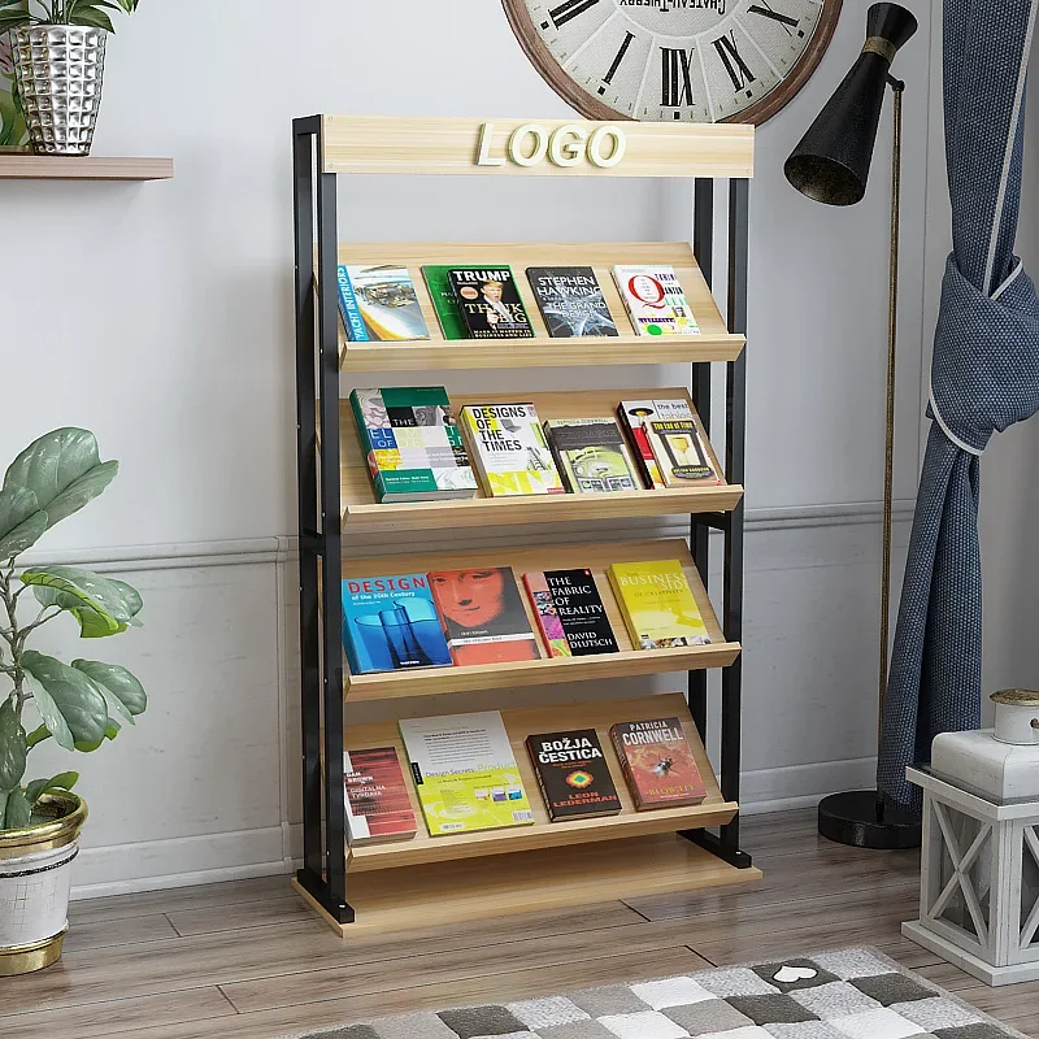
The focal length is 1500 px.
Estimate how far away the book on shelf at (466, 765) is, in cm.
308.4
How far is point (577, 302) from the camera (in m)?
3.041
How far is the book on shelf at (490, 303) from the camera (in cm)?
296.9
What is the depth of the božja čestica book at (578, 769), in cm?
315.0
